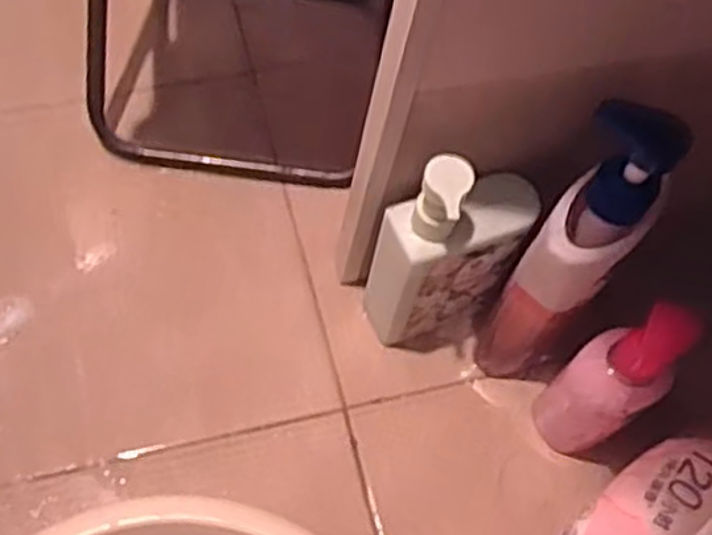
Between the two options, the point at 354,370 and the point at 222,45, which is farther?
the point at 222,45

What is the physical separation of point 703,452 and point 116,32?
577 mm

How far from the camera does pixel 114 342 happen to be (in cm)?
63.9

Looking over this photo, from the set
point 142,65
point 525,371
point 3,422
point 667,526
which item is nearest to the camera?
point 667,526

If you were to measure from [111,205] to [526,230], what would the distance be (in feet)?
1.097

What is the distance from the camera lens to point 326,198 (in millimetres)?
705

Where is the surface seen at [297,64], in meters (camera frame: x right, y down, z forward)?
(-0.052, -0.181, 0.755)

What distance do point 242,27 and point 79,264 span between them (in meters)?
0.281

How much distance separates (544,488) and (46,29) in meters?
0.566

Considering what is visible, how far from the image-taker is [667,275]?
79.2 cm

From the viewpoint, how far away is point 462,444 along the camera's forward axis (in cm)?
63.0

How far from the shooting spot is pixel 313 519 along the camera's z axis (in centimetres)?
59.6

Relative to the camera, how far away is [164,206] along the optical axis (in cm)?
68.8

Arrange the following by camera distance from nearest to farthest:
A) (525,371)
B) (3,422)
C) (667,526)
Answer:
1. (667,526)
2. (3,422)
3. (525,371)

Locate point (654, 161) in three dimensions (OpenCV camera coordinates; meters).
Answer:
(0.159, -0.056, 0.457)

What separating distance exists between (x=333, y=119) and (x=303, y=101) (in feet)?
0.113

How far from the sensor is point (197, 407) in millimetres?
641

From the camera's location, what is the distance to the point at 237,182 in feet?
2.302

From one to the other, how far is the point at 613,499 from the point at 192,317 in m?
0.335

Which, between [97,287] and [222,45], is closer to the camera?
[97,287]

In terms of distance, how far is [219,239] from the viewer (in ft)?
2.243

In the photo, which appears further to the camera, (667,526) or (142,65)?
(142,65)

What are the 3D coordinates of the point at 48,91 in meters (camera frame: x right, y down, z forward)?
(-0.258, -0.147, 0.703)
